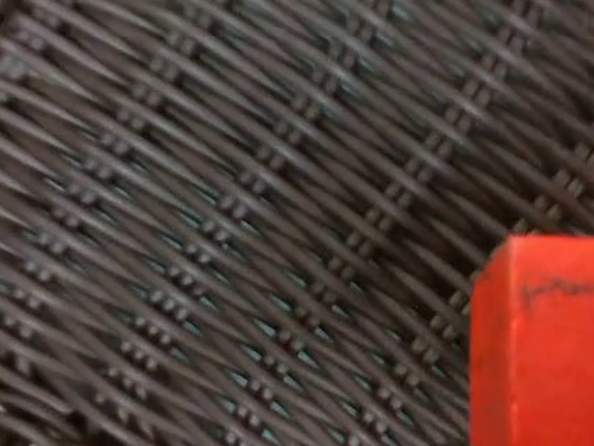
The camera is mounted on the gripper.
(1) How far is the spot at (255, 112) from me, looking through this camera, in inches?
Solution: approximately 6.3 in
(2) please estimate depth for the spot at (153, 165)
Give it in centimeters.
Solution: approximately 16.3 cm
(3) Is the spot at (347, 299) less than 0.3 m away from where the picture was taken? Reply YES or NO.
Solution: YES
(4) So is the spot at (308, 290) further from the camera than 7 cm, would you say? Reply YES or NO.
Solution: YES
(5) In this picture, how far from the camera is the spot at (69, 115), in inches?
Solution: approximately 6.5 in
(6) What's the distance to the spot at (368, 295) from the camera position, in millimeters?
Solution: approximately 156 mm
